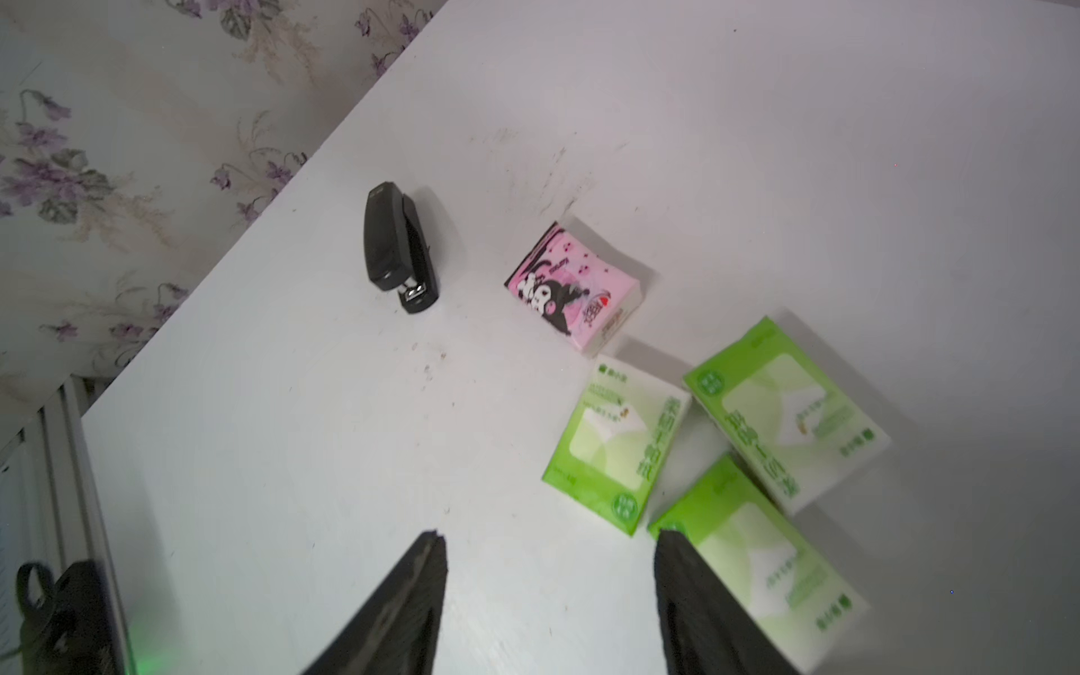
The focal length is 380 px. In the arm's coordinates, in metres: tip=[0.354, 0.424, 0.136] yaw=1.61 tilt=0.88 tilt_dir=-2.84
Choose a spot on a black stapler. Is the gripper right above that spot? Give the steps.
Black stapler: pixel (395, 244)
Where the gripper would land: (604, 525)
Gap right in the picture ≈ -0.134 m
Gap up in the picture ≈ 0.164 m
Picture right, in the arm's axes = (cos(yaw), sin(yaw)) = (cos(1.61), sin(1.61)) = (-0.039, 0.999)
Picture up, in the arm's axes = (-sin(yaw), cos(yaw)) = (-0.999, -0.039)
Move = gap right × picture right + gap up × picture up = -0.134 × (-0.039, 0.999) + 0.164 × (-0.999, -0.039) = (-0.159, -0.140) m
New position = tip + move = (0.354, 0.424) + (-0.159, -0.140) = (0.195, 0.284) m
Length of the move = √((-0.159)² + (-0.140)²) = 0.212 m
Lined up (within 0.02 m)? 0.212 ≥ 0.02, so no
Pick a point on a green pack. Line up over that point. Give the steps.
Green pack: pixel (804, 437)
Where the gripper would land: (604, 525)
Gap right in the picture ≈ 0.091 m
Gap up in the picture ≈ 0.035 m
Picture right, in the arm's axes = (cos(yaw), sin(yaw)) = (cos(1.61), sin(1.61)) = (-0.039, 0.999)
Picture up, in the arm's axes = (-sin(yaw), cos(yaw)) = (-0.999, -0.039)
Move = gap right × picture right + gap up × picture up = 0.091 × (-0.039, 0.999) + 0.035 × (-0.999, -0.039) = (-0.039, 0.090) m
New position = tip + move = (0.354, 0.424) + (-0.039, 0.090) = (0.315, 0.514) m
Length of the move = √((-0.039)² + 0.090²) = 0.098 m
Lined up before moving (within 0.02 m)? 0.098 ≥ 0.02, so no
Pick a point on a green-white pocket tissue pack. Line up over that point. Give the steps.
Green-white pocket tissue pack: pixel (628, 415)
Where the gripper would land: (604, 525)
Gap right in the picture ≈ 0.015 m
Gap up in the picture ≈ 0.048 m
Picture right, in the arm's axes = (cos(yaw), sin(yaw)) = (cos(1.61), sin(1.61)) = (-0.039, 0.999)
Picture up, in the arm's axes = (-sin(yaw), cos(yaw)) = (-0.999, -0.039)
Move = gap right × picture right + gap up × picture up = 0.015 × (-0.039, 0.999) + 0.048 × (-0.999, -0.039) = (-0.049, 0.013) m
New position = tip + move = (0.354, 0.424) + (-0.049, 0.013) = (0.305, 0.437) m
Length of the move = √((-0.049)² + 0.013²) = 0.051 m
Lined up before moving (within 0.02 m)? 0.051 ≥ 0.02, so no
